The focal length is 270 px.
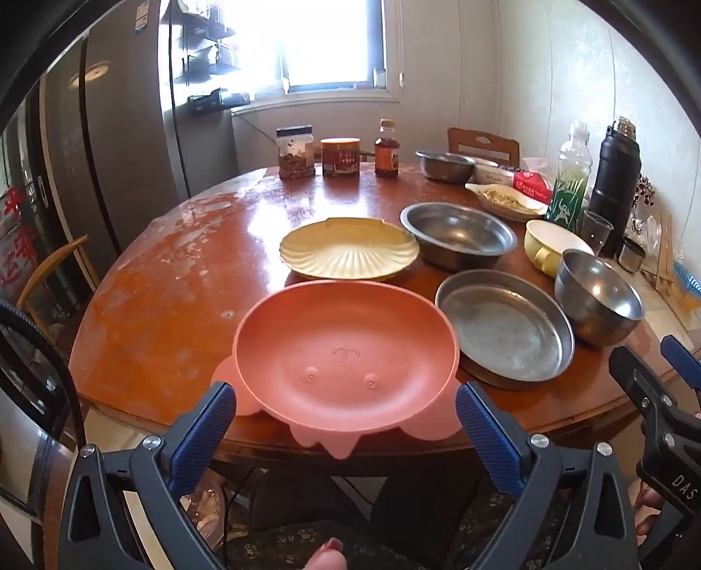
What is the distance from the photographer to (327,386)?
7.11 inches

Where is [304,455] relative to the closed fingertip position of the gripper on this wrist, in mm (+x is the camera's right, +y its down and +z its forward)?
(-27, 58, 17)

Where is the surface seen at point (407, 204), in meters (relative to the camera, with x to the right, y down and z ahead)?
(0.108, -0.185, 0.458)

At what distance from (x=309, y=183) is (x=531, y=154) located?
1.178 metres

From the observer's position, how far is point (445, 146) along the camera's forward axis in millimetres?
1281

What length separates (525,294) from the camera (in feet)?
0.785

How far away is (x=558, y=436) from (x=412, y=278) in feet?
0.710

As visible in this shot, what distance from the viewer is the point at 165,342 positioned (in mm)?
212

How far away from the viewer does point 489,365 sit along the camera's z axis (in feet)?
0.623

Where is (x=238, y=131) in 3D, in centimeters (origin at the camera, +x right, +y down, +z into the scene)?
(-61.8, -98.2, 118.8)

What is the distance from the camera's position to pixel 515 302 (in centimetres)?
24.2

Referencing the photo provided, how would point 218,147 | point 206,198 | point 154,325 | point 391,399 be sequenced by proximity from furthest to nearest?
point 218,147 → point 206,198 → point 154,325 → point 391,399

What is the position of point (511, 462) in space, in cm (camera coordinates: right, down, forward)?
(5.0, 4.8, 6.1)

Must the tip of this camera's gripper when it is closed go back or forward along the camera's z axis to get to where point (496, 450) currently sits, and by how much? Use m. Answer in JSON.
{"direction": "back", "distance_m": 0.059}

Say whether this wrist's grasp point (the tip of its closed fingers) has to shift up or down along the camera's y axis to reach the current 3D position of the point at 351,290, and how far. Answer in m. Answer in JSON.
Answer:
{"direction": "up", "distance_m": 0.048}

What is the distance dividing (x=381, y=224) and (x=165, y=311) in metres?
0.280

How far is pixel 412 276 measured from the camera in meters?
0.284

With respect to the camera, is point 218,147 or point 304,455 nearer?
point 304,455

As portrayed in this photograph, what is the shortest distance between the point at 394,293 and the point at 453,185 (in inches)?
20.87

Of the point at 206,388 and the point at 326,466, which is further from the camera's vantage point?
the point at 206,388

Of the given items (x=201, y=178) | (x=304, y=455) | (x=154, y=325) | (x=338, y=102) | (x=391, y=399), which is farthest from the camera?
(x=338, y=102)

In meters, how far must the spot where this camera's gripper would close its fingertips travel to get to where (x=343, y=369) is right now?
0.062

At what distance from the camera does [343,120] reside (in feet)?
3.959

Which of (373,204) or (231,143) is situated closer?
(373,204)

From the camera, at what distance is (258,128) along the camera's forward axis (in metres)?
1.201

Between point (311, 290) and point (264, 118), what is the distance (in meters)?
1.452

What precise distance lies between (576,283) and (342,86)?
5.030 feet
